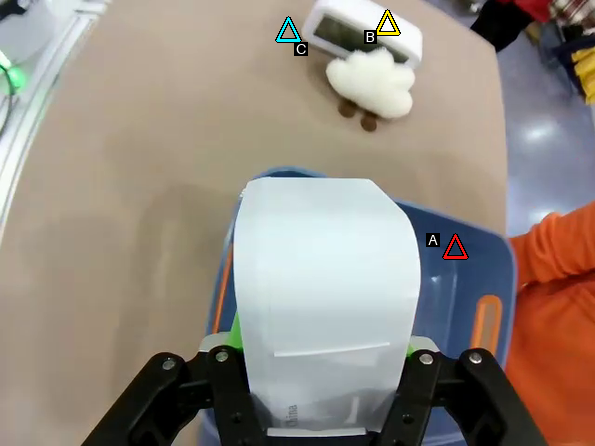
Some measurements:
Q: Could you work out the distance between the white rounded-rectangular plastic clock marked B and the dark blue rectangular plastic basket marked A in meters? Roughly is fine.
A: about 0.26 metres
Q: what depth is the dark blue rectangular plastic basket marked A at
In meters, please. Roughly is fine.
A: about 0.34 metres
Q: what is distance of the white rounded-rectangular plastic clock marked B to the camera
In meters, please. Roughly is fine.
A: about 0.32 metres
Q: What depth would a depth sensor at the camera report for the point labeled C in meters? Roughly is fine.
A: about 0.36 metres
